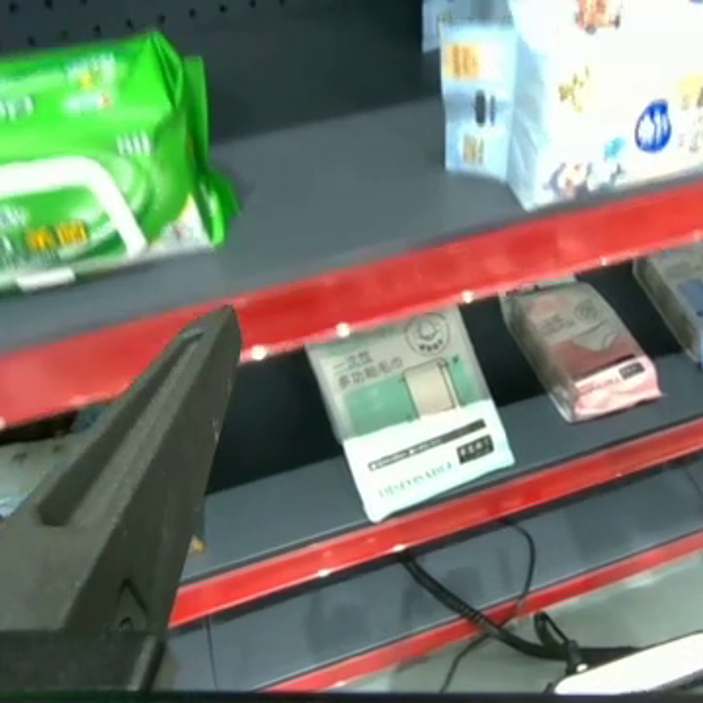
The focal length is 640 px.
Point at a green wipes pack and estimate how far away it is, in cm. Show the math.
Position in the image: (16, 176)
Edge pixels: (0, 61), (35, 287)
Apparent span = sqrt((35 - 0)^2 + (287 - 61)^2) = 229 px
True span ≈ 11.6 cm
Depth = focal length * true span / apparent span = 640 * 11.6 / 229 = 32.4 cm
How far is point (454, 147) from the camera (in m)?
0.420
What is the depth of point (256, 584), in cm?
71.2
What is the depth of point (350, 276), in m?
0.386
